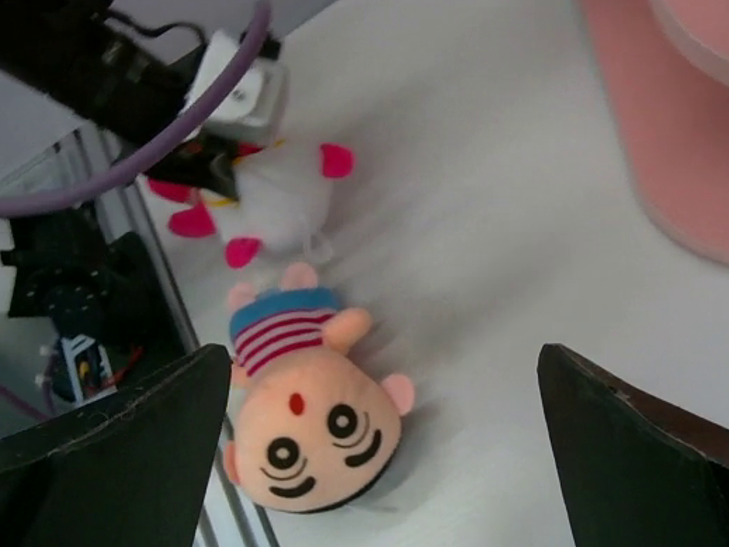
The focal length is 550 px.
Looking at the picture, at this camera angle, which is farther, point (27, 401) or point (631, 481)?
point (27, 401)

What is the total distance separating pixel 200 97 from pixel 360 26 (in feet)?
1.225

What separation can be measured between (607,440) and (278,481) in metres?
0.287

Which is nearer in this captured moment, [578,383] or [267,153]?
[578,383]

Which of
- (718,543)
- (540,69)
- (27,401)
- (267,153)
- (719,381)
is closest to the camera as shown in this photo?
(718,543)

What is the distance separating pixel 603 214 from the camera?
42.5cm

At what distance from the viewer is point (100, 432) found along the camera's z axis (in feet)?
0.290

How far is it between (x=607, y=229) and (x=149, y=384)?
38.8cm

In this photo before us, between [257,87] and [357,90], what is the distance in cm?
28.6

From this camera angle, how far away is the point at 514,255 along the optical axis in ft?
1.437

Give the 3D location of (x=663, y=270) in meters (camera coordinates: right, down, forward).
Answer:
(0.220, -0.002, 0.391)

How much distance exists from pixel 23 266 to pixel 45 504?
384 mm

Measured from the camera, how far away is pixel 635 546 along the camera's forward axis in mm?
89

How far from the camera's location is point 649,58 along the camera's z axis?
17.29 inches

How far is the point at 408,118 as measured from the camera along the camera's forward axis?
0.533 meters

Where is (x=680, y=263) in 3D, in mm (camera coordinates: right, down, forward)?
(232, -7, 389)

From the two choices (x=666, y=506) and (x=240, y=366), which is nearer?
(x=666, y=506)

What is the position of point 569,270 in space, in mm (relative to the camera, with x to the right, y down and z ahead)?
(159, -2, 416)

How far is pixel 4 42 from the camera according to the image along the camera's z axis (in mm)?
295

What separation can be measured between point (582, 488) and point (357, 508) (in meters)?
0.319

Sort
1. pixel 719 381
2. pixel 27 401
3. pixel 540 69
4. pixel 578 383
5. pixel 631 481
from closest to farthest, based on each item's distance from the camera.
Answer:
pixel 631 481 < pixel 578 383 < pixel 719 381 < pixel 540 69 < pixel 27 401

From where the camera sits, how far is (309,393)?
1.164ft

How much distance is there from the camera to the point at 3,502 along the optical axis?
0.212 feet
